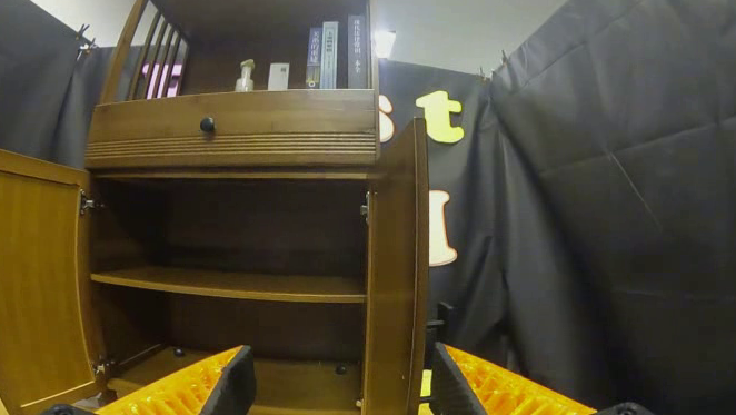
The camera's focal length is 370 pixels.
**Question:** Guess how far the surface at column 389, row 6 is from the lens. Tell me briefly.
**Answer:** Approximately 1.603 metres.

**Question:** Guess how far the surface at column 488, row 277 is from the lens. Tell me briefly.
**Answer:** Approximately 1.330 metres.

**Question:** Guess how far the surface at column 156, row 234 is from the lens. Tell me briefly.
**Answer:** Approximately 0.740 metres.

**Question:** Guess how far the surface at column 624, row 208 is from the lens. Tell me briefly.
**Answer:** Approximately 0.687 metres.

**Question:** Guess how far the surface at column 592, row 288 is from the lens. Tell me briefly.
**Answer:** Approximately 0.819 metres.

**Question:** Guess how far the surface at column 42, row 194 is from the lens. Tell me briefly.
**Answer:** Approximately 0.387 metres.

